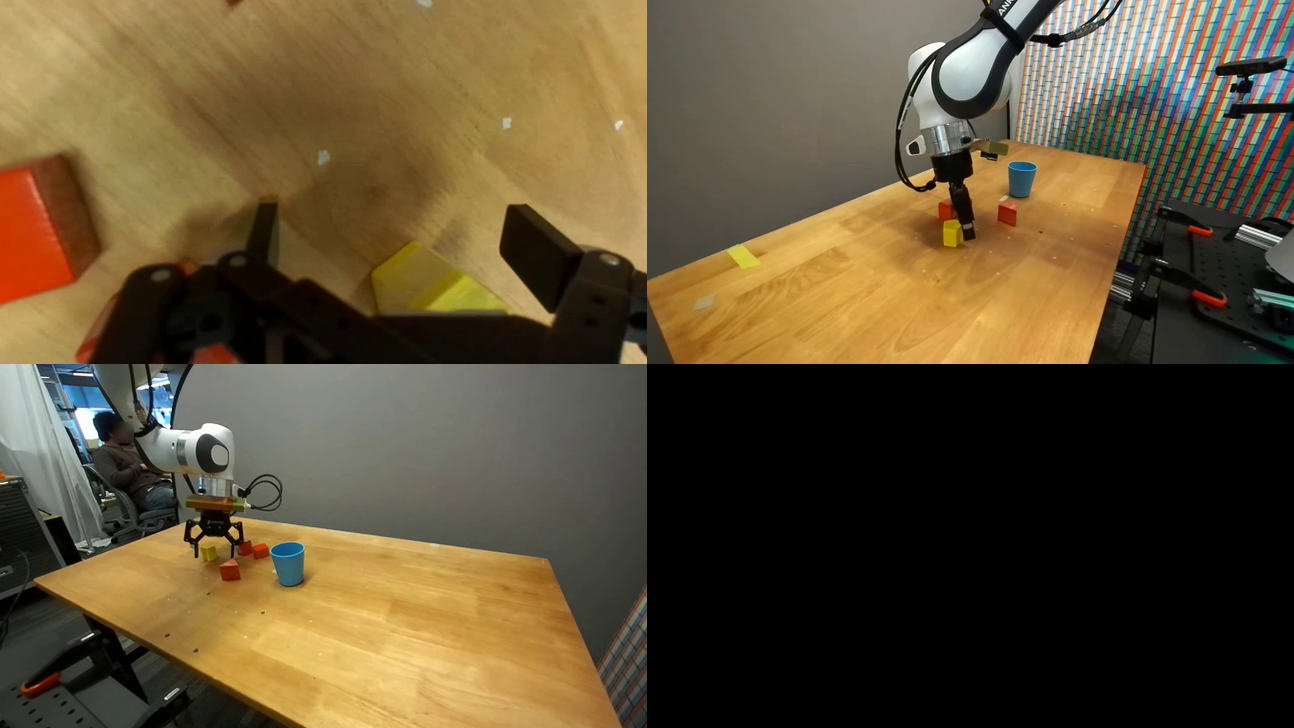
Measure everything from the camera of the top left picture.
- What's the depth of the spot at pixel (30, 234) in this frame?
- 11.9 centimetres
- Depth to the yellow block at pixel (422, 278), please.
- 15.3 centimetres
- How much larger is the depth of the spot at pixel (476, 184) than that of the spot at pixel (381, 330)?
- 10.5 centimetres
